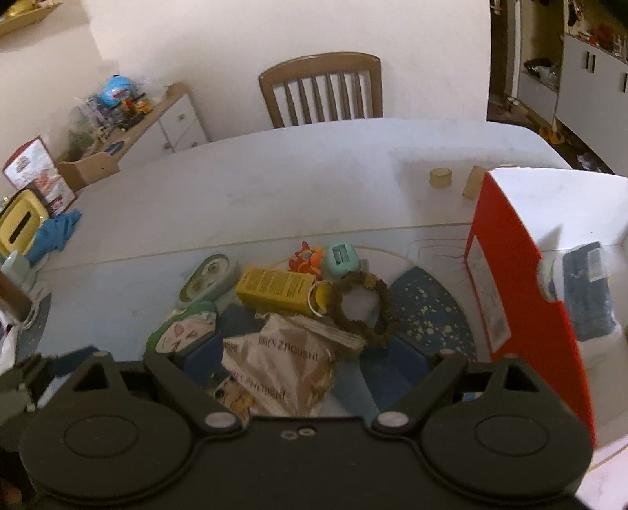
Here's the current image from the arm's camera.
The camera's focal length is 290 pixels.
<question>Checking: how far is the surface at 243,161 from my camera right now?
A) 5 in B) 19 in C) 9 in D) 2 in</question>
<answer>B)</answer>
<question>i need the depth for the surface at 349,84
A) 19 in B) 38 in C) 76 in D) 153 in</question>
<answer>B)</answer>
<question>How far is the surface at 172,89 away from the surface at 174,403?
A) 90 in B) 51 in C) 29 in</question>
<answer>B)</answer>
<question>How far is the surface at 61,334 from where the picture was taken?
A) 7 in B) 4 in C) 12 in D) 2 in</question>
<answer>C)</answer>
